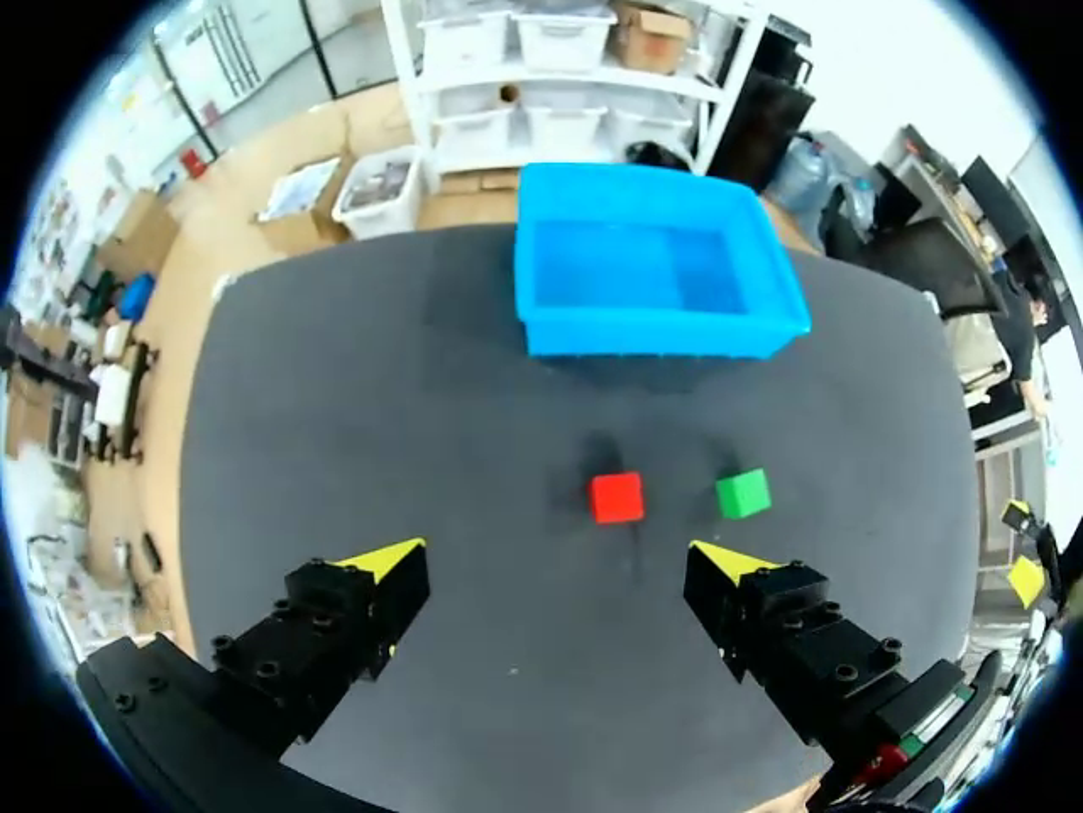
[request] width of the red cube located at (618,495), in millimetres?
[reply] 35 mm.
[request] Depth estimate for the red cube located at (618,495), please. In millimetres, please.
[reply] 229 mm.
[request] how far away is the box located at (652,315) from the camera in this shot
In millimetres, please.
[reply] 219 mm.
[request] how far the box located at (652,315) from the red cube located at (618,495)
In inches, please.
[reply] 4.7 in.
